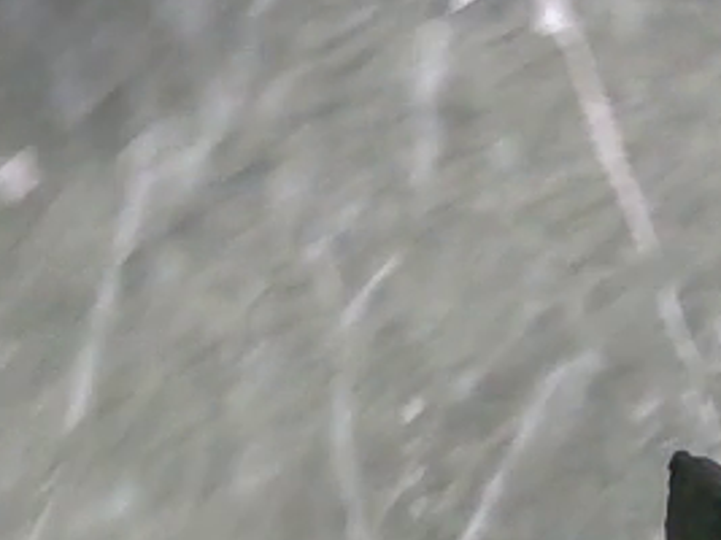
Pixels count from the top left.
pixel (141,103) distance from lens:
13.0 inches
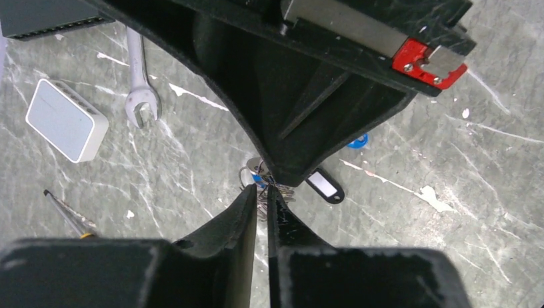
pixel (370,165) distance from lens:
11.2 inches
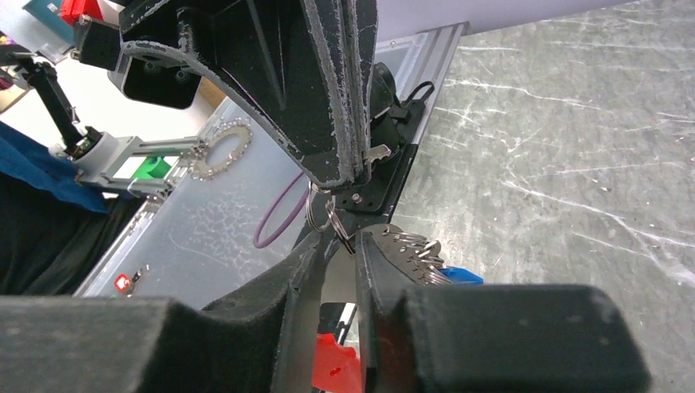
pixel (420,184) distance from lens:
17.4 inches
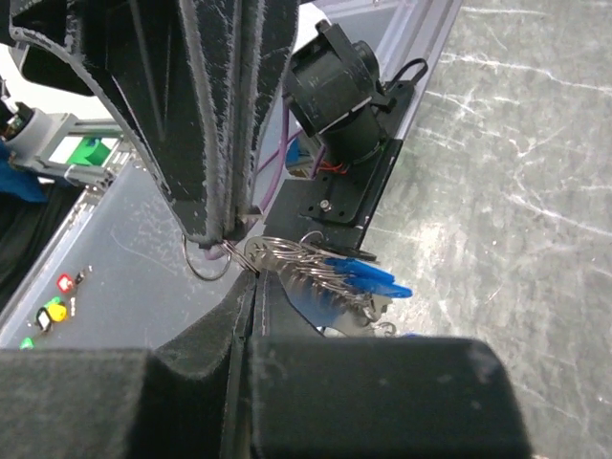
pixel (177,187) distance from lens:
4.6 inches
